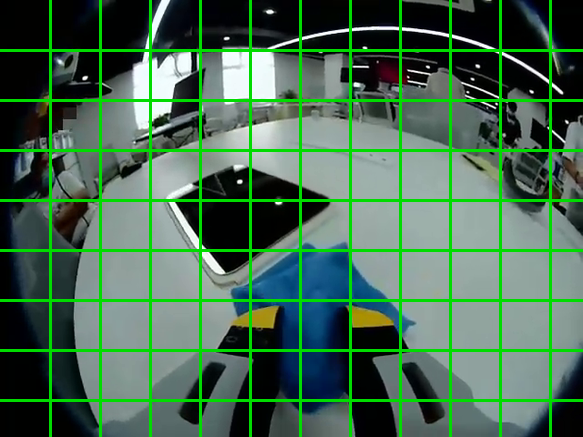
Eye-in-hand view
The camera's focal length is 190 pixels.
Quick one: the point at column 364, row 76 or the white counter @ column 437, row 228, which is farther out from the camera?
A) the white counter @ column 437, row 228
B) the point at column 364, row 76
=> B) the point at column 364, row 76
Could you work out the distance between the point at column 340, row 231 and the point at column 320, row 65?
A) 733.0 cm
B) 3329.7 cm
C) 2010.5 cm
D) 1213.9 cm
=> A) 733.0 cm
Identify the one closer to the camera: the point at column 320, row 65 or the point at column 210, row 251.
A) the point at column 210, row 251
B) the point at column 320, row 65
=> A) the point at column 210, row 251
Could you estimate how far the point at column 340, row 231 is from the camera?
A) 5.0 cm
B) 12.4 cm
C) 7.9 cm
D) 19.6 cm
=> D) 19.6 cm
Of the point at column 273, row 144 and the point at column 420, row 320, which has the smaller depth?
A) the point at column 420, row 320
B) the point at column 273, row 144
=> A) the point at column 420, row 320
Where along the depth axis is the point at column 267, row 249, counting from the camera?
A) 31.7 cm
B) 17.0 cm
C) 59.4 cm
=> B) 17.0 cm
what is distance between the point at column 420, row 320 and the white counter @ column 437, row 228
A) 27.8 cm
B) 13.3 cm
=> B) 13.3 cm
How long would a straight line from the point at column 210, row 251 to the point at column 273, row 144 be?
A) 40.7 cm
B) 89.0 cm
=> A) 40.7 cm
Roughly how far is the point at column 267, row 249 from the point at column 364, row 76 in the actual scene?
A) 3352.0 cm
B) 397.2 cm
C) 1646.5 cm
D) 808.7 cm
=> B) 397.2 cm
